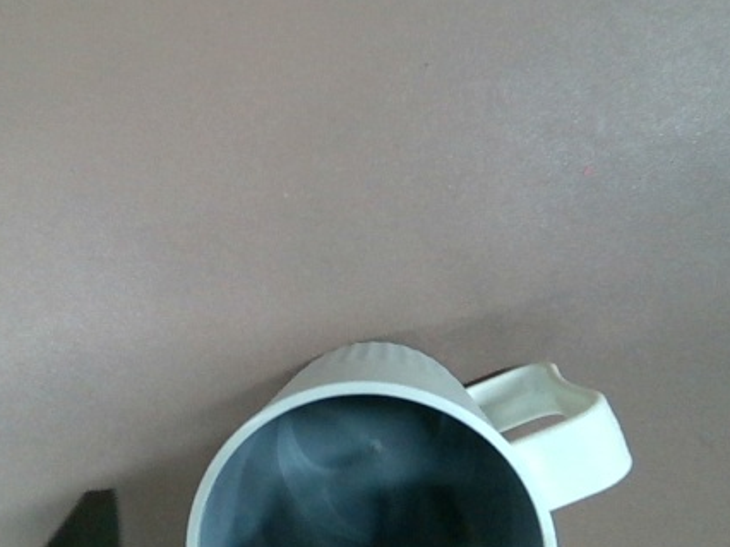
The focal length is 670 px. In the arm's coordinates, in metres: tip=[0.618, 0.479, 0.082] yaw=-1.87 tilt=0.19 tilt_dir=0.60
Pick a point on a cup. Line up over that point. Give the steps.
Cup: at (338, 515)
Going straight down, the gripper lands at: (301, 458)
Offset right in the picture ≈ 0.013 m
Offset up in the picture ≈ -0.017 m
Picture right, in the arm's axes = (cos(yaw), sin(yaw)) = (cos(-1.87), sin(-1.87)) = (-0.295, -0.956)
Picture up, in the arm's axes = (-sin(yaw), cos(yaw)) = (0.956, -0.295)
Move = offset right × picture right + offset up × picture up = 0.013 × (-0.295, -0.956) + (-0.017) × (0.956, -0.295) = (-0.020, -0.007) m
Goal = tip + move = (0.618, 0.479) + (-0.020, -0.007) = (0.598, 0.472) m
Length of the move = √((-0.020)² + (-0.007)²) = 0.021 m
Lined up before the move (within 0.02 m)? 0.021 ≥ 0.02, so no
